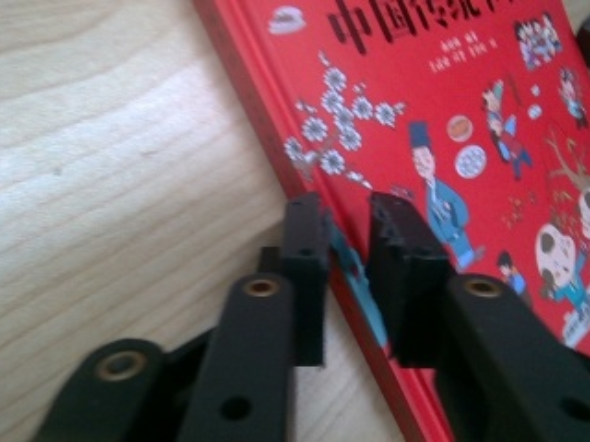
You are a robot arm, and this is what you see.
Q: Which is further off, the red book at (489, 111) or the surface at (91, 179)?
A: the red book at (489, 111)
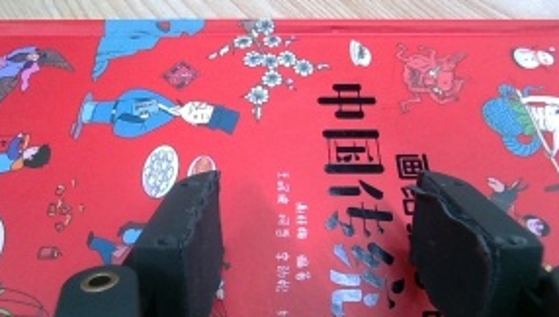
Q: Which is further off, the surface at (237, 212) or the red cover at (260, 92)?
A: the red cover at (260, 92)
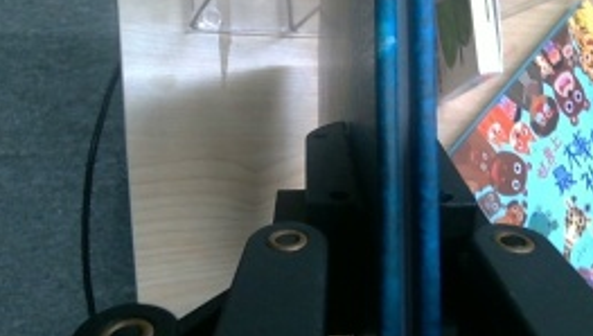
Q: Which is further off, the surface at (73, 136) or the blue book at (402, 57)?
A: the surface at (73, 136)
